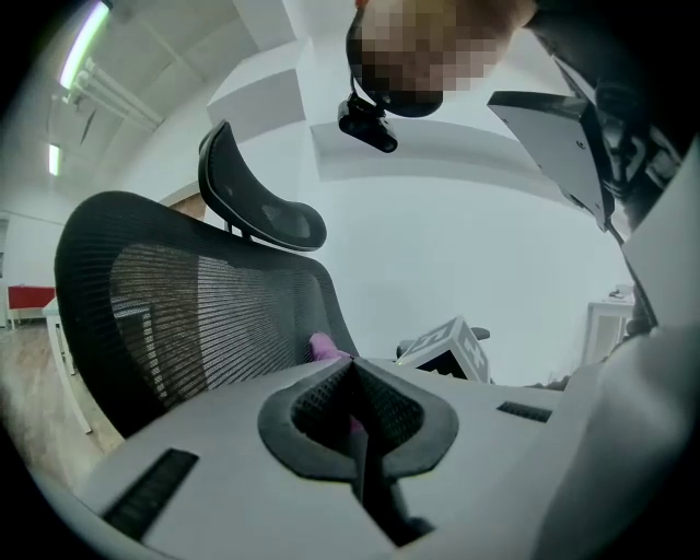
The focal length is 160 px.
- What is the depth value of the point at (389, 406)?
a: 4.0 cm b: 2.3 cm c: 6.9 cm d: 1.3 cm
- c
- Which of the point at (487, 181) or the point at (318, 219) is the shorter distance from the camera?
a: the point at (487, 181) b: the point at (318, 219)
- b
- For this image, is the point at (358, 213) less than 100 cm away from the camera?
a: Yes b: No
- a
- Estimate the distance between the camera and the point at (307, 400).
a: 13.7 cm b: 6.5 cm c: 3.1 cm d: 28.7 cm
- b
- I want to know how far the point at (411, 252) is from the camera.
a: 56.0 cm b: 29.0 cm
- a
